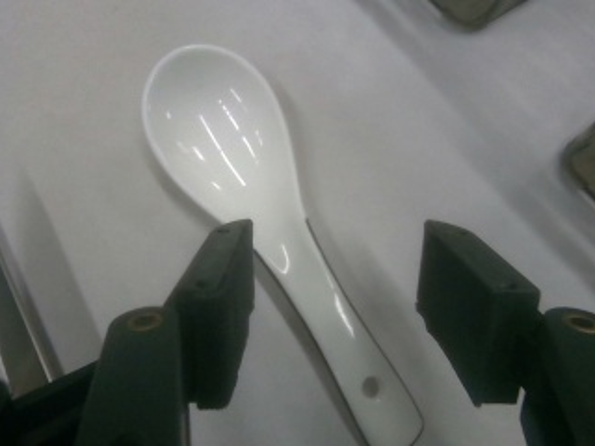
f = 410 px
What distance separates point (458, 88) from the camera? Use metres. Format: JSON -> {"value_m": 0.150}
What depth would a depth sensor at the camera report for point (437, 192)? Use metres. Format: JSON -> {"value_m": 0.137}
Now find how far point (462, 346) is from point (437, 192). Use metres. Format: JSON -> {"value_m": 0.071}
